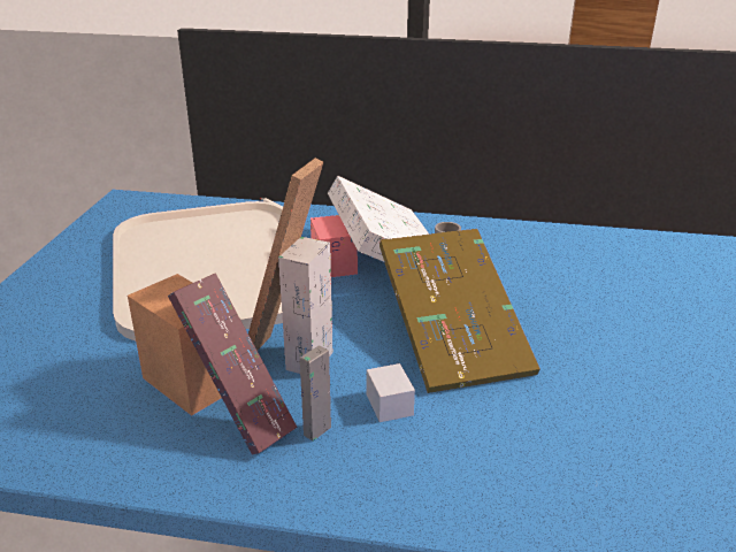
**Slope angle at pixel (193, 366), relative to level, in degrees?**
90 deg

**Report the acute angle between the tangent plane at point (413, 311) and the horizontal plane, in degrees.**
21 deg

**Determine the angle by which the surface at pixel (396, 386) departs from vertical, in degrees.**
89 deg

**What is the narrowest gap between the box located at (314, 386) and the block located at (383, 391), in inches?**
2 inches

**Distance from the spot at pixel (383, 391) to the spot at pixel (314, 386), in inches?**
3 inches

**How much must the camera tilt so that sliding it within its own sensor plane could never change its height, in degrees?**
60 deg

